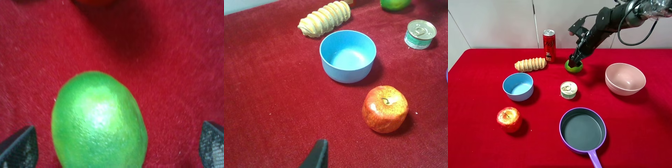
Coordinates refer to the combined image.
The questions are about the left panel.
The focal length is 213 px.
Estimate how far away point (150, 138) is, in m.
0.191
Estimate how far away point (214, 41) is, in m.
0.214
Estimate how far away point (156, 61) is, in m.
0.202
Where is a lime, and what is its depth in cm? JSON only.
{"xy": [99, 122], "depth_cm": 12.5}
